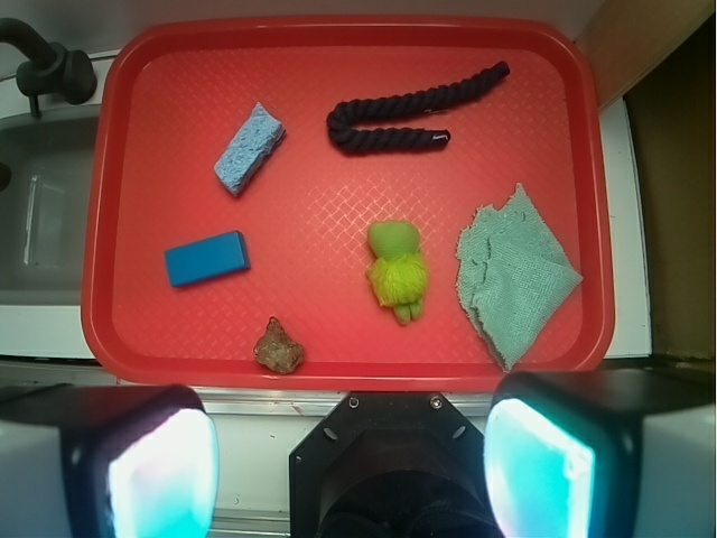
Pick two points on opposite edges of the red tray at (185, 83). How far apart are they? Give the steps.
Real span ≈ 43.4 cm
Edges: (91, 200), (605, 205)
Span in the image = √((605 - 91)² + (205 - 200)²) = 514 px
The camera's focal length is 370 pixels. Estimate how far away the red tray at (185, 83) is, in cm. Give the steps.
Depth = focal length · real span / span in the image = 370 · 43.4 / 514 = 31.2 cm
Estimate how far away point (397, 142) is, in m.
0.311
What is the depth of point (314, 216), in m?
0.313
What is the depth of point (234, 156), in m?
0.307
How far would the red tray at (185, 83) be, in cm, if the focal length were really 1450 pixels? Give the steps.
Depth = focal length · real span / span in the image = 1450 · 43.4 / 514 = 122.4 cm
